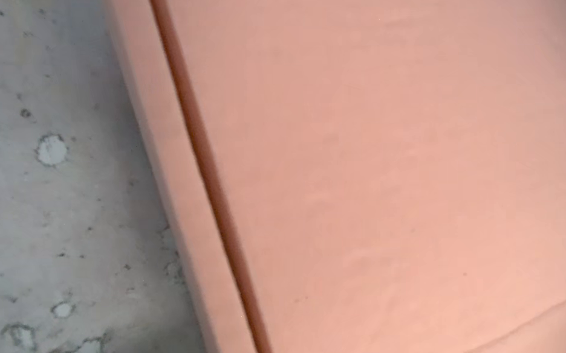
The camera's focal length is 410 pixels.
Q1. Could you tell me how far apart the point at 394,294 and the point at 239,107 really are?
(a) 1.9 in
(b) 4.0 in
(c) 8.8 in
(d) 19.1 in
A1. a

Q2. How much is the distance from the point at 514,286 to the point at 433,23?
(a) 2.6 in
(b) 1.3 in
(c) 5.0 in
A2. a

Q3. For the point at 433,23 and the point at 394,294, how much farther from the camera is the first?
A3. 1.0 in.

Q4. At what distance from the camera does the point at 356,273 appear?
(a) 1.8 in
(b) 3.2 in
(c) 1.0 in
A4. b

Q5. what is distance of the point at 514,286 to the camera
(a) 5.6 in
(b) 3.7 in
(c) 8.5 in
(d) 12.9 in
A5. b

